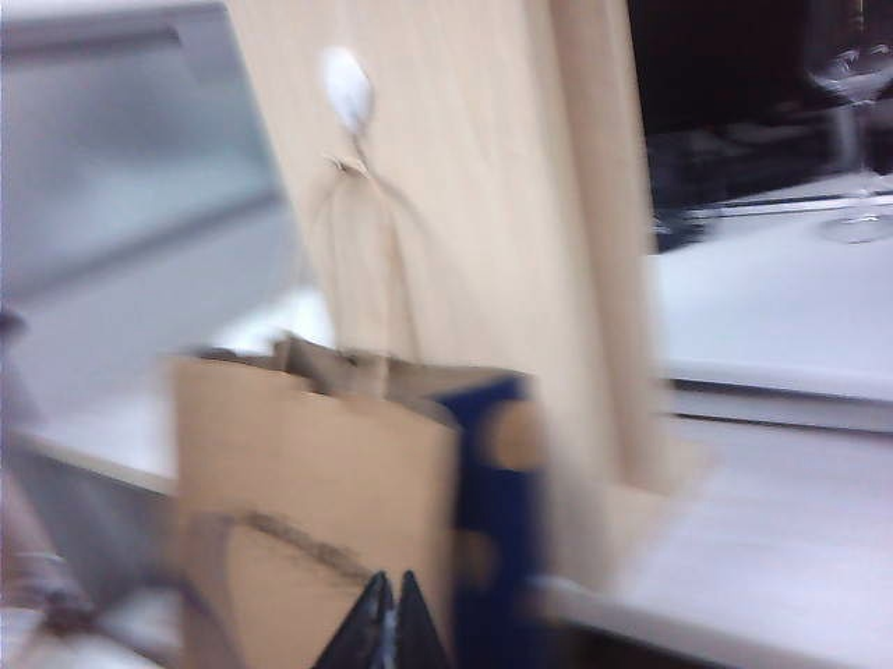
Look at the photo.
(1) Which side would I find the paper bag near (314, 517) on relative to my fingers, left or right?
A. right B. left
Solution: B
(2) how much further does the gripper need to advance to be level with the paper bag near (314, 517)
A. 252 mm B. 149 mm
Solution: B
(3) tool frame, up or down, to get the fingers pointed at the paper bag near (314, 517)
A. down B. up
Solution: A
